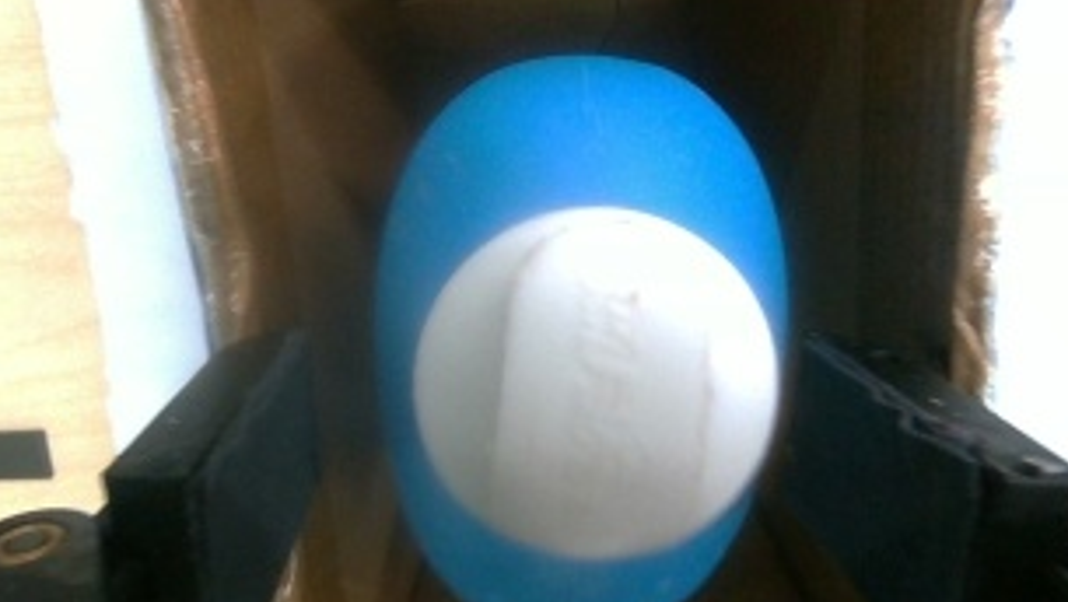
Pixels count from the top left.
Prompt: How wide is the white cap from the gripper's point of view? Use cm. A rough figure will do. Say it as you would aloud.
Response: Three centimetres.

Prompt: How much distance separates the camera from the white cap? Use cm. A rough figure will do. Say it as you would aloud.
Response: Seven centimetres.

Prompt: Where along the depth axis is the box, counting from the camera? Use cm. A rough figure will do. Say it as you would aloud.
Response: Sixteen centimetres.

